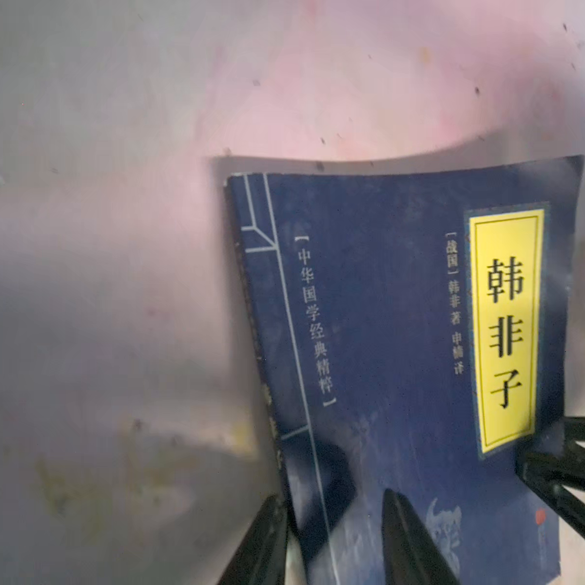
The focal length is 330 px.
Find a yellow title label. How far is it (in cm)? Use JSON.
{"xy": [507, 236], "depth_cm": 13.6}
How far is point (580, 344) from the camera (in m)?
0.190
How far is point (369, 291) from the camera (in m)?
0.111
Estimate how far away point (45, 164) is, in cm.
7.6
